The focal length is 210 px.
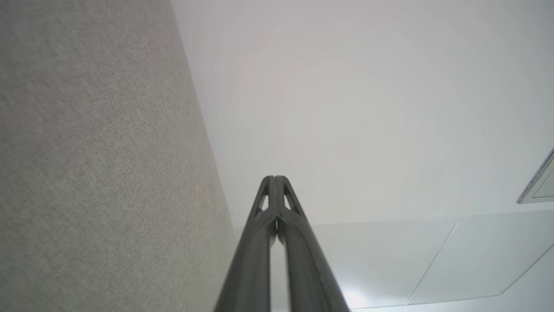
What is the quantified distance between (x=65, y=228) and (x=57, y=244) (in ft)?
0.033

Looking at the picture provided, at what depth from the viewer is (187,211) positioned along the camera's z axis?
0.877 feet

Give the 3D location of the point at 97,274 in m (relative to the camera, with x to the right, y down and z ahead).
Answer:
(-0.135, 0.093, 0.151)

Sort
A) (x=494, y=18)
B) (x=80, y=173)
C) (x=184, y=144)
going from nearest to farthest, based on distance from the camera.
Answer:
(x=80, y=173), (x=184, y=144), (x=494, y=18)

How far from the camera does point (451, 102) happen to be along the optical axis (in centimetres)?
52.1

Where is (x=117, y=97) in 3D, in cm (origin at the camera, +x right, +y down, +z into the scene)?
(-13.9, -4.6, 17.9)

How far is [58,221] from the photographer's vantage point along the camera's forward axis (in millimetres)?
128

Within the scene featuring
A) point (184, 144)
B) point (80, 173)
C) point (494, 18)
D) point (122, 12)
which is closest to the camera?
point (80, 173)

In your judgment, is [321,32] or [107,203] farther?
[321,32]

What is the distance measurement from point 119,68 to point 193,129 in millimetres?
138

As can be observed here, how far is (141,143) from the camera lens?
0.202 meters

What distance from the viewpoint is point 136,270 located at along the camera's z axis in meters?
0.184

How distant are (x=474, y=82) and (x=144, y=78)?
2.216 ft

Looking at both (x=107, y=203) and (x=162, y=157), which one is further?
(x=162, y=157)

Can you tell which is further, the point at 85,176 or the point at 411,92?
the point at 411,92

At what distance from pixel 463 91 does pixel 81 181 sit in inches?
28.08

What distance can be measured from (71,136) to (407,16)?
1.907 feet

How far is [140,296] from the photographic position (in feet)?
0.612

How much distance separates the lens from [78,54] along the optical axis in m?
0.146

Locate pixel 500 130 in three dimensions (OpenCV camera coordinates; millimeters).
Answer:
(606, -54, 549)

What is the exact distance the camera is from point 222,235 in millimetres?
377

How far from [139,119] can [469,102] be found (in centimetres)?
69.6

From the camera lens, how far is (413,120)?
0.551m
